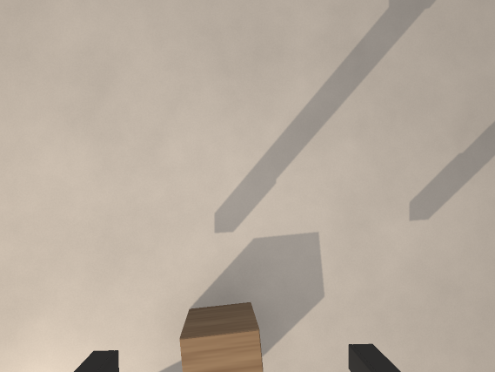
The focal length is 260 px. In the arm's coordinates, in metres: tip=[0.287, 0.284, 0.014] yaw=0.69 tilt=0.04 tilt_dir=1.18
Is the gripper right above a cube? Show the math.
Cube: at (222, 361)
Spot straight below the gripper: (233, 344)
Gap right in the image ≈ -0.006 m
Gap up in the image ≈ -0.008 m
Image right, in the arm's axes = (cos(yaw), sin(yaw)) = (cos(0.69), sin(0.69)) = (0.771, 0.637)
Image up, in the arm's axes = (-sin(yaw), cos(yaw)) = (-0.637, 0.771)
Move = gap right × image right + gap up × image up = -0.006 × (0.771, 0.637) + (-0.008) × (-0.637, 0.771) = (0.000, -0.010) m
New position = tip + move = (0.287, 0.284) + (0.000, -0.010) = (0.287, 0.274) m
Length of the move = √(0.000² + (-0.010)²) = 0.010 m
Lined up (within 0.02 m)? 0.010 < 0.02, so yes
